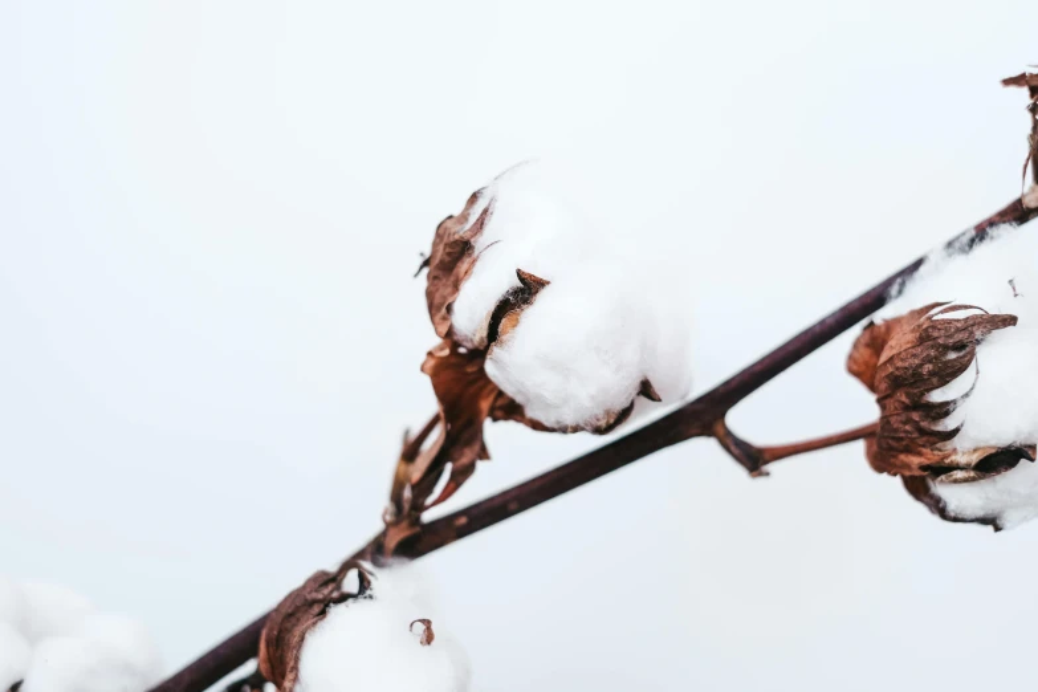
(1) distance from camera to the dried brown bract near (912, 385)?
Solution: ~299mm
(2) Guess how far the brown woody stem near (782, 451) is from the lens.
Solution: ~320mm
(3) Distance of the surface at (647, 305) from the lens?
Solution: ~309mm
(4) Could you check if the surface at (980, 393) is closer to the camera than 400mm?
Solution: yes
(5) In this picture, how far from the camera is the surface at (513, 332)?
Solution: ~300mm
(6) Find the distance between the brown woody stem near (782, 451) and the dried brown bract near (912, 385).
Solution: ~33mm
(7) What's the depth of the surface at (1013, 426) in this frame?
Solution: ~295mm
